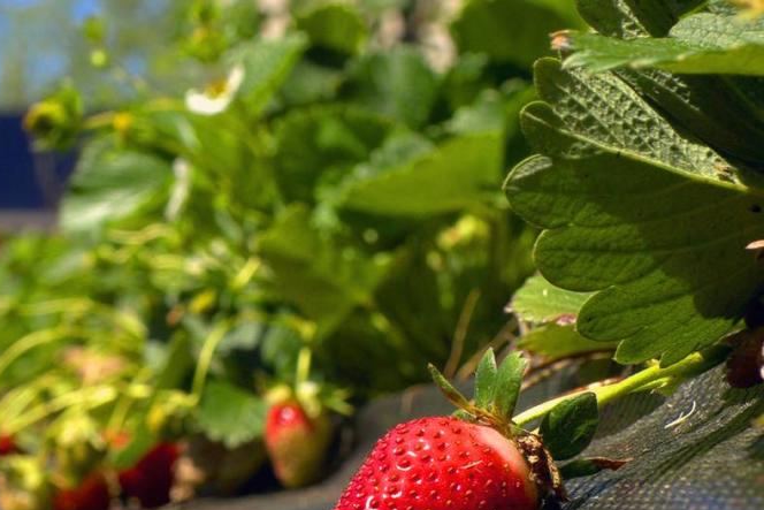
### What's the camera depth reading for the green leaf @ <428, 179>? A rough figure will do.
26 inches.

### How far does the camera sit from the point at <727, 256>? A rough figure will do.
20 inches.

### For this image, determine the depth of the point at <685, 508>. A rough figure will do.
20 inches.

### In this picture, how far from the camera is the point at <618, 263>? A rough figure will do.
20 inches.

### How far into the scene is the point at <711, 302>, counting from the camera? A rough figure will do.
21 inches.

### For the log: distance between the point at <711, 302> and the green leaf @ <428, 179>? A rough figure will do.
6 inches.

